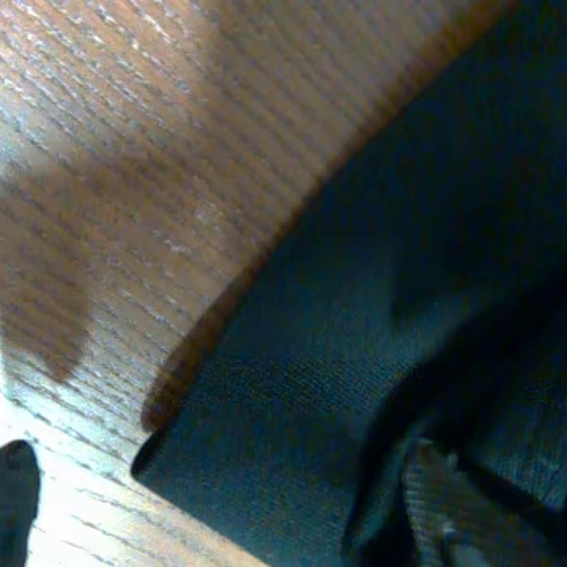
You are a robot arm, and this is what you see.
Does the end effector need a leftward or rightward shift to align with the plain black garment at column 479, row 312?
Right.

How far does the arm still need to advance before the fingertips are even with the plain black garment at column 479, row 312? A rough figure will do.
Approx. 0.03 meters.

